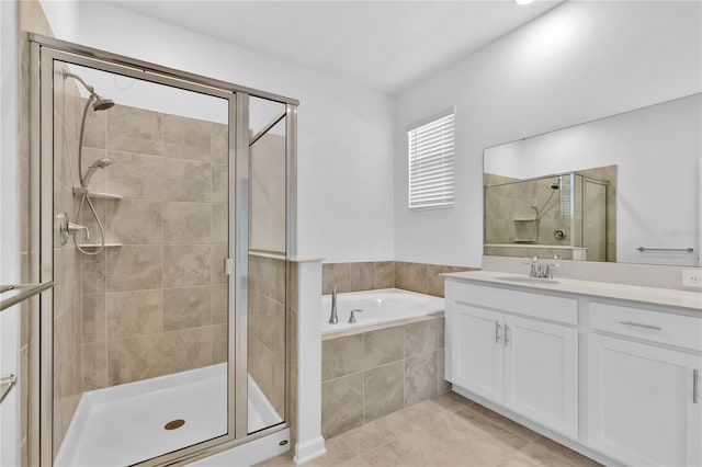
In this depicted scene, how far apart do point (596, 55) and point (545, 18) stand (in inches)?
19.2

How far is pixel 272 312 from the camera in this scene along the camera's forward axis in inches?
70.9

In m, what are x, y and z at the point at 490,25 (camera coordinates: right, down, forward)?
(1.04, -1.55, 2.38)

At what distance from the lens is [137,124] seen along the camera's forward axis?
7.31 feet

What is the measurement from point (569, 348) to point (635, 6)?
199cm

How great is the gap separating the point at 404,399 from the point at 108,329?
2.03 meters

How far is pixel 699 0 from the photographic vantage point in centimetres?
166

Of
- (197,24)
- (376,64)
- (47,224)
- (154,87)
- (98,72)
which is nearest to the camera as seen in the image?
(47,224)

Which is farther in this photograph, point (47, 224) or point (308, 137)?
point (308, 137)

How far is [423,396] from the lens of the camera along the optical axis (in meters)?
2.26

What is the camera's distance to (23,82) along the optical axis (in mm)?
1125

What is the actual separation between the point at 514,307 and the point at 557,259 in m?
0.59

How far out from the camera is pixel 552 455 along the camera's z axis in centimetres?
170

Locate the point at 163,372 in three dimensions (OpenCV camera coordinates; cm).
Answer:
(-132, 98, 226)

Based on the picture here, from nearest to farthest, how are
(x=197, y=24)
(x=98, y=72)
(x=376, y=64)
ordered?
(x=98, y=72)
(x=197, y=24)
(x=376, y=64)

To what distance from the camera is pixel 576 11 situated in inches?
82.3

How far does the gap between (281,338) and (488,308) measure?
1302mm

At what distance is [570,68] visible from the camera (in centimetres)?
214

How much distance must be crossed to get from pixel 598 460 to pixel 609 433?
22 cm

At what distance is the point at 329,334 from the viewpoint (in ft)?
6.29

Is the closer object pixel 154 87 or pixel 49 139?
pixel 49 139

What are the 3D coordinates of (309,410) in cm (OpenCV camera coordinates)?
(-22, 95, 171)
